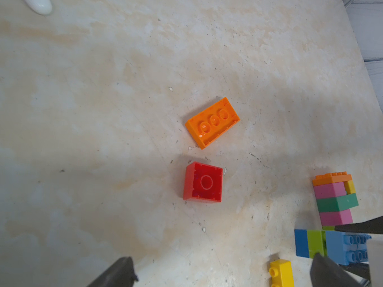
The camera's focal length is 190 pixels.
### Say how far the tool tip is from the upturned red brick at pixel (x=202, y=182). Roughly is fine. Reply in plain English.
Straight-line range from the fingertips to the upturned red brick at pixel (x=202, y=182): 0.09 m.

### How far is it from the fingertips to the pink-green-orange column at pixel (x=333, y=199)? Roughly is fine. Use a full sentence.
The gap from the gripper tips to the pink-green-orange column at pixel (x=333, y=199) is around 0.24 m.

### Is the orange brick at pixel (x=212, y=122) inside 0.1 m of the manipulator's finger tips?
no

